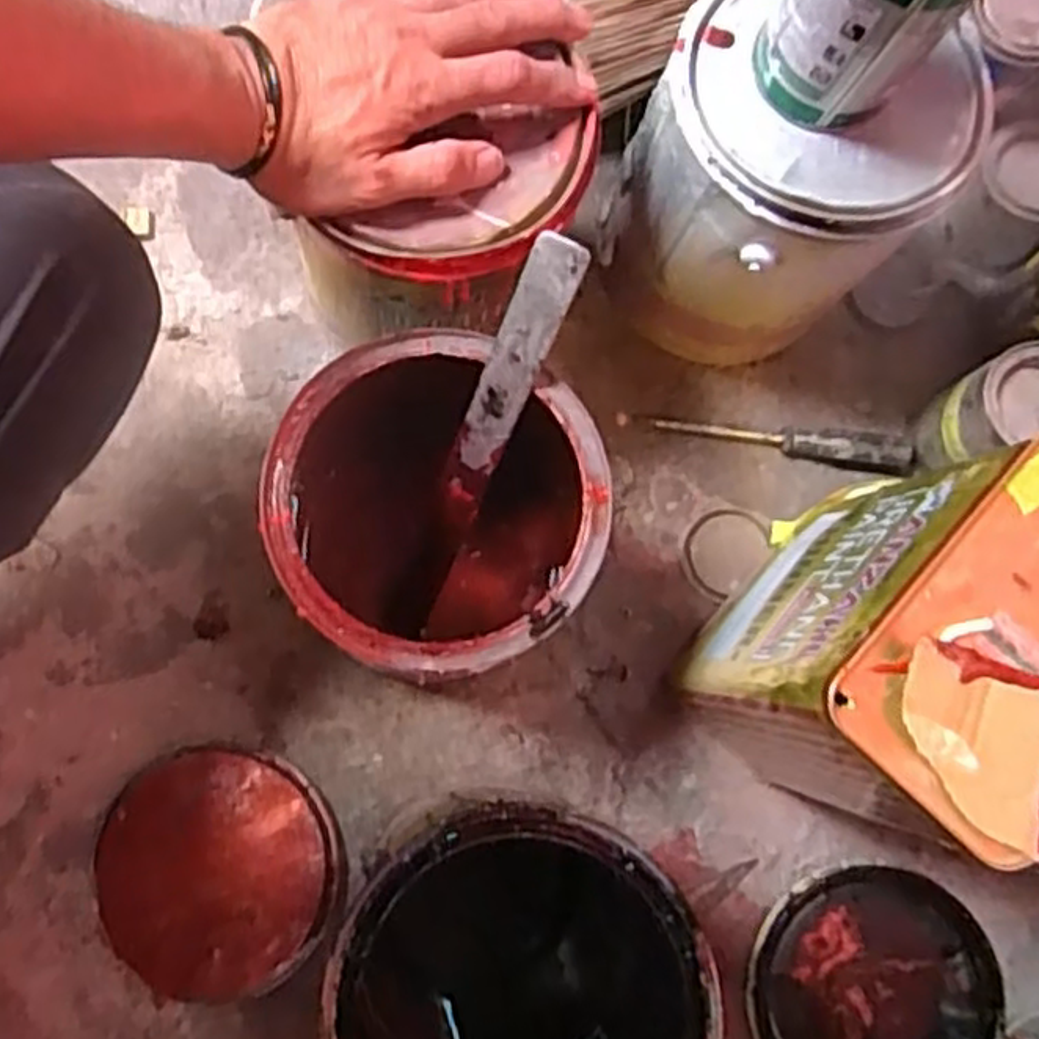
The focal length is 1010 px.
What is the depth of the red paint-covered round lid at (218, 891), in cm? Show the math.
Edge pixels: (213, 743), (213, 1006)
True size ≈ 16.0 cm
Size in pixels = 1006 − 743 = 263 px
Depth = focal length × true size ÷ size in pixels = 1010 × 16.0 ÷ 263 = 61.4 cm
